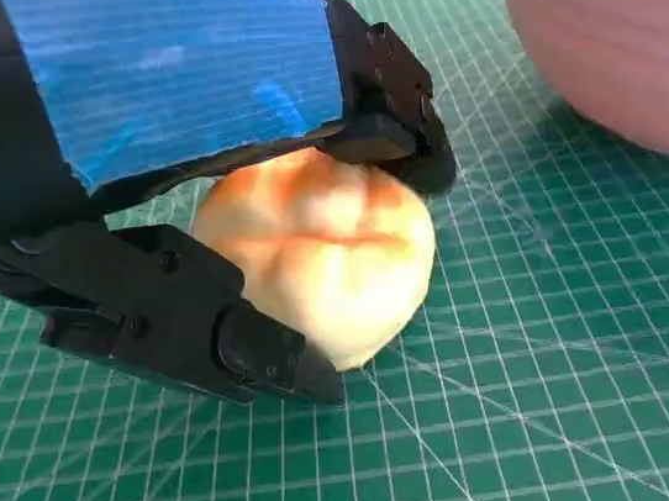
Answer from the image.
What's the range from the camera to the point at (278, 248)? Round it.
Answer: The camera is 5 inches from the point at (278, 248).
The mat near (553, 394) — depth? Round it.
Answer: Around 5 inches.
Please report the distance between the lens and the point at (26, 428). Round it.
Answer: The point at (26, 428) sits about 6 inches away.
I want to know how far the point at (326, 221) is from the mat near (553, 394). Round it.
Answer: Straight line: 3 inches.
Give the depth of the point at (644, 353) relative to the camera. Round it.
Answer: Roughly 6 inches.
